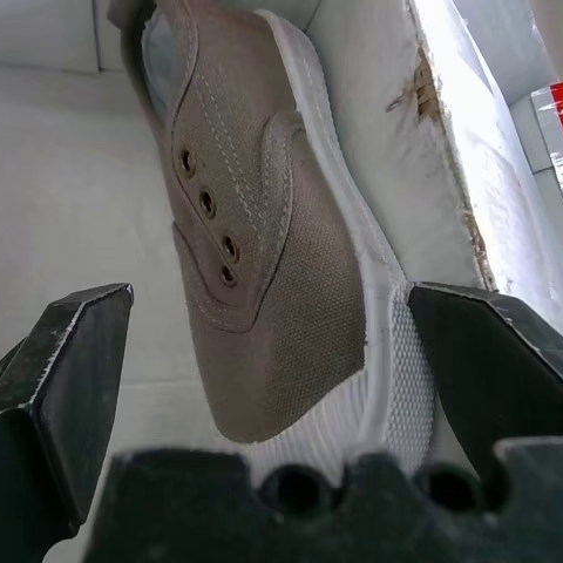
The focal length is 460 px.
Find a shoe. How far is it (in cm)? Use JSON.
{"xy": [312, 363], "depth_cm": 9.5}
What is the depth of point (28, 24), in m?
0.17
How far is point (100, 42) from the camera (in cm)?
17.6
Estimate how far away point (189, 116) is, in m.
0.12
